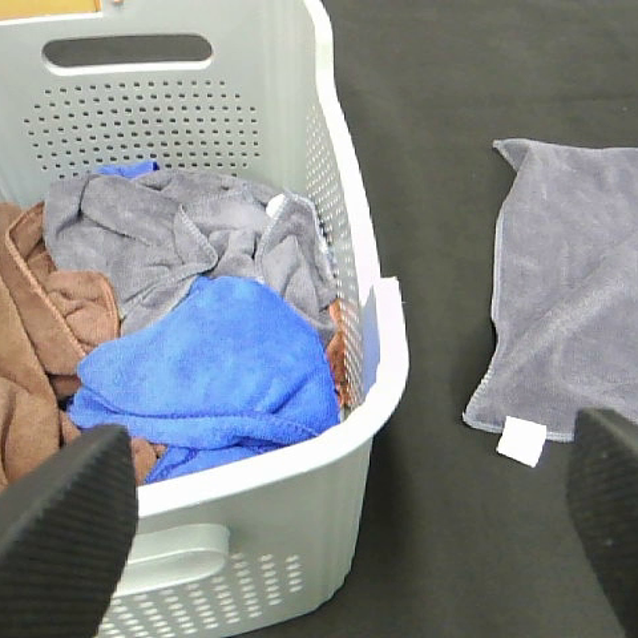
the towel at pixel 160,229 forward offset from the gripper tips along the tool axis: 342 mm.
finger alignment to the grey perforated basket at pixel 243,545: 37 mm left, 104 mm down.
distance from fingertips to the blue cloth at pixel 225,382: 261 mm.
gripper lateral delta to the towel at pixel 160,229: 124 mm left.
jaw tips to the grey perforated basket at pixel 243,545 forward along the tool axis: 95 mm.
